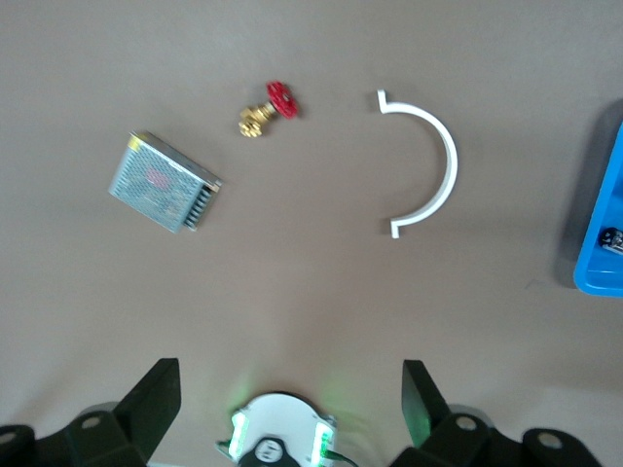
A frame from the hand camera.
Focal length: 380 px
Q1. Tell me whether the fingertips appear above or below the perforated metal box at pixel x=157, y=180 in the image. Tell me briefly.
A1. In the image, the fingertips are below the perforated metal box at pixel x=157, y=180.

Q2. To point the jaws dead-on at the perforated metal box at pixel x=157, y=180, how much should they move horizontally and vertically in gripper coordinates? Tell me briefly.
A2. Go 213 mm to the left and 110 mm up.

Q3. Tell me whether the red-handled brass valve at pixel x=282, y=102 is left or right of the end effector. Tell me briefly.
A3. Left, as far as I can tell.

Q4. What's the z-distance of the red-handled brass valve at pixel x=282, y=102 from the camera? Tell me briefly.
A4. Its depth is about 467 mm.

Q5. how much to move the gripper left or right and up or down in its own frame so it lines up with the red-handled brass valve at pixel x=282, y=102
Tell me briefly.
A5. Shift 30 mm to the left and 202 mm up.

